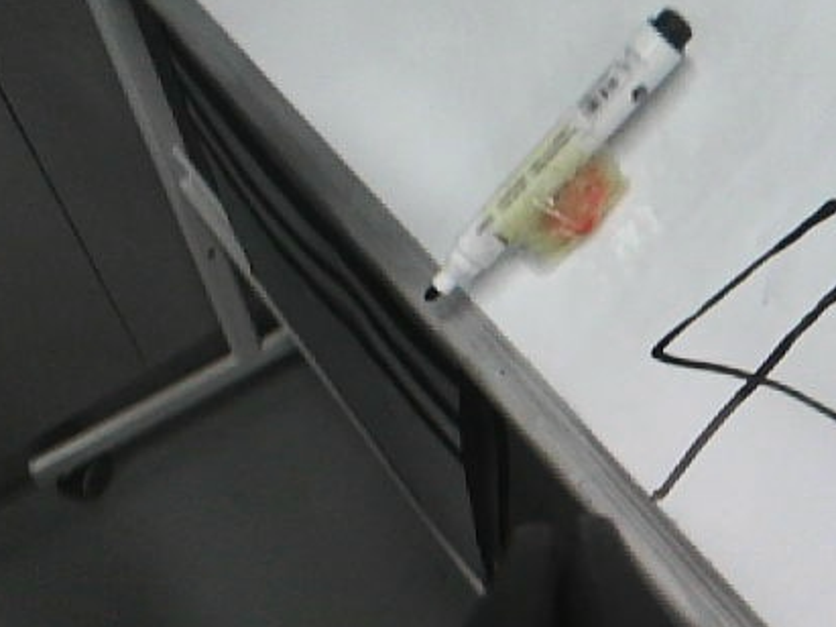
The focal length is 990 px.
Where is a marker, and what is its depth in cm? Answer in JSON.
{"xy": [503, 226], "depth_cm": 34.1}
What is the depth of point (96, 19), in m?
0.924
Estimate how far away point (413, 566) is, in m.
1.286
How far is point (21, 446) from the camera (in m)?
1.267
